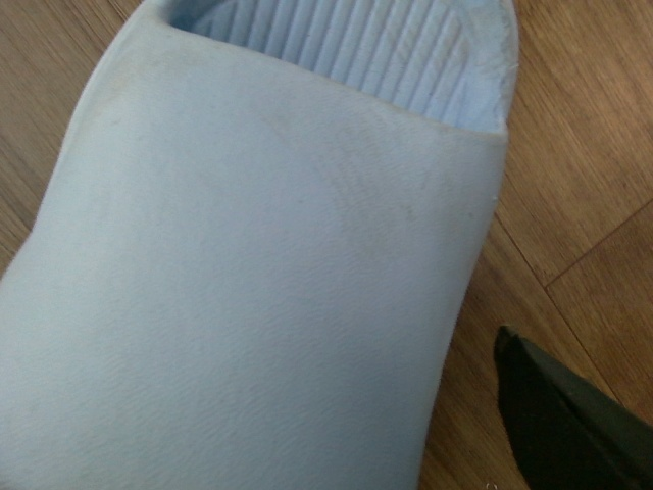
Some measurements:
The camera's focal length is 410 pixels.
**Question:** Is point column 284, row 72 set back farther from the camera than point column 570, row 100? Return JSON.
**Answer:** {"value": false}

**Question:** Is point column 648, row 375 set back farther from the camera than point column 193, row 117? Return JSON.
**Answer:** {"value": true}

**Question:** Is point column 435, row 85 set back farther from the camera than point column 504, row 319? Return JSON.
**Answer:** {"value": false}

**Question:** How far off is point column 261, row 354 from whoever took this picture, in centimetres? Return JSON.
**Answer:** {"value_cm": 6.1}

